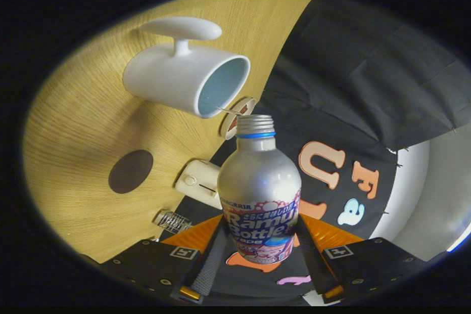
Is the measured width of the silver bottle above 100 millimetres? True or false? False.
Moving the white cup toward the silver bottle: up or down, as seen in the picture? down
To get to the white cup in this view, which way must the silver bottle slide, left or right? left
